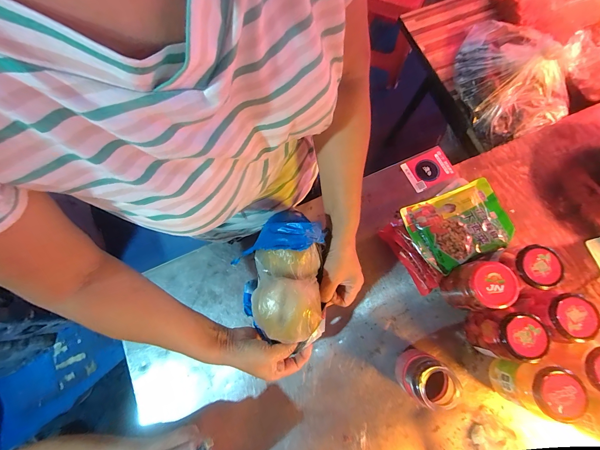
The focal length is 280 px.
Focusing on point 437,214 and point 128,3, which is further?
point 437,214

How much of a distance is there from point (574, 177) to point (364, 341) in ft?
2.13

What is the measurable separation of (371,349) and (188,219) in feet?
1.40

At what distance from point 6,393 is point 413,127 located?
2200 mm

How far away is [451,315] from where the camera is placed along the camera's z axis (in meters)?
0.53

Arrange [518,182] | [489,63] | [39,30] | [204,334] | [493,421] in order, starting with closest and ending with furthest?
[39,30], [204,334], [493,421], [518,182], [489,63]

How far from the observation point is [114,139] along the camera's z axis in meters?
0.19

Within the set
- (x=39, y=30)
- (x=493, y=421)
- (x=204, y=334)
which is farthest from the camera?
(x=493, y=421)

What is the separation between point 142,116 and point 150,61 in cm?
3.7

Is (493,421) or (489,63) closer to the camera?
(493,421)

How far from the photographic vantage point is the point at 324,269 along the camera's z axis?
40.7 cm

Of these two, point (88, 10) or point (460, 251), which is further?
point (460, 251)

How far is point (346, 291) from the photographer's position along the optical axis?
1.391ft

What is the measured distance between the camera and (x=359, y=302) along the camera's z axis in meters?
0.55

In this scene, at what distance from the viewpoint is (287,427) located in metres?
0.49

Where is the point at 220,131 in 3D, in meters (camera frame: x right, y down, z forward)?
(-0.065, -0.076, 0.227)

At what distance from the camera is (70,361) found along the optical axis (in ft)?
4.09

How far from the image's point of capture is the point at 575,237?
0.59 m

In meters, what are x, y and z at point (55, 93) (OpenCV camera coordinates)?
(-0.132, -0.071, 0.152)

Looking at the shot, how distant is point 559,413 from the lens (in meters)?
0.38

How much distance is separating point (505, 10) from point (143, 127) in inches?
44.15

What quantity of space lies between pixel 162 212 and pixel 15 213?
9.4 cm

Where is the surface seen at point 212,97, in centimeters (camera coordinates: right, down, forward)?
(-6.2, -8.9, 19.6)
